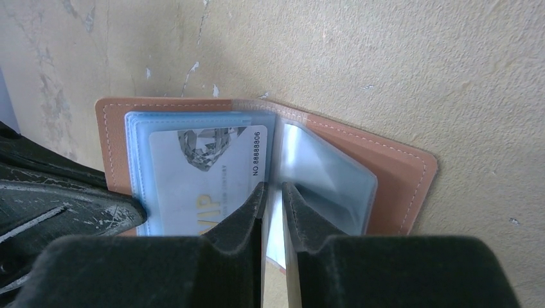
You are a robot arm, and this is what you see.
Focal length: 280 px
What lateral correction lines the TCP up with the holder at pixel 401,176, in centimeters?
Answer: 5.3 centimeters right
